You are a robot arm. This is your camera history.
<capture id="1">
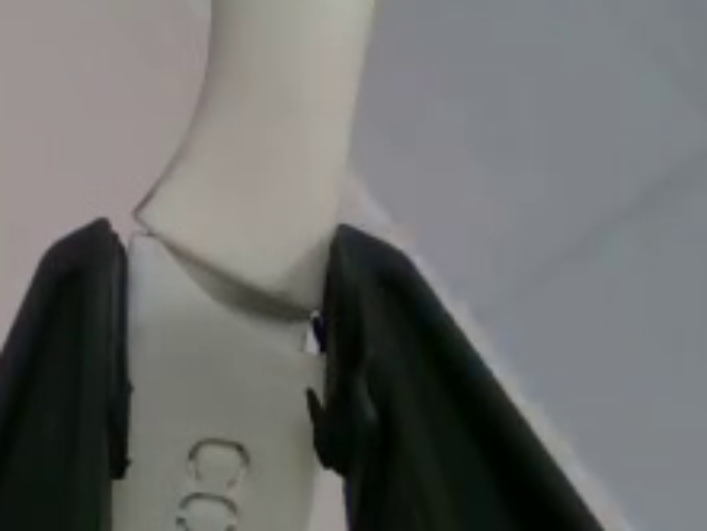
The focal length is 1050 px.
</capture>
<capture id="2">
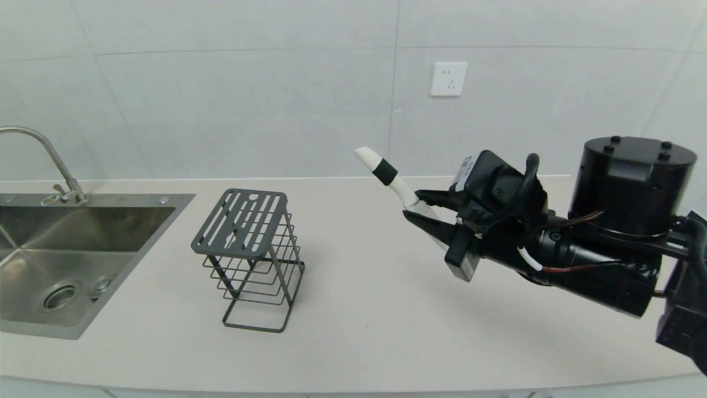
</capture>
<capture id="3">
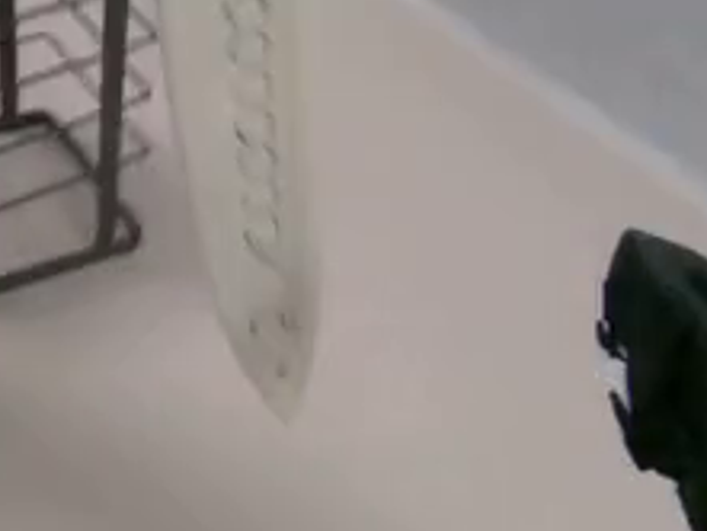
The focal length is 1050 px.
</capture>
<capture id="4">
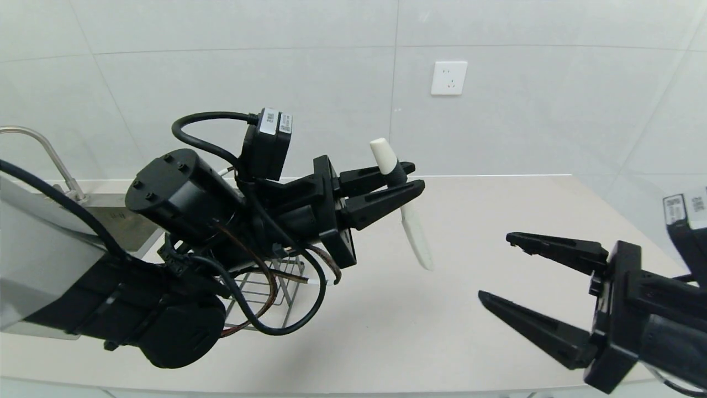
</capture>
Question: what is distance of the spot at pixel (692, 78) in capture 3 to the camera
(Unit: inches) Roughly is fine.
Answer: 26 inches

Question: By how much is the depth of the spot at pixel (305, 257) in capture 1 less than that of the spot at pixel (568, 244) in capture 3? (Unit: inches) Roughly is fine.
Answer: 18 inches

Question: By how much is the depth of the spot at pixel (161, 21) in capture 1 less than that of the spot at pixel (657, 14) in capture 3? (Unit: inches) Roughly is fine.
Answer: 4 inches

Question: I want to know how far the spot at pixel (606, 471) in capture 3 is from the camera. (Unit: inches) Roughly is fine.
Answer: 19 inches

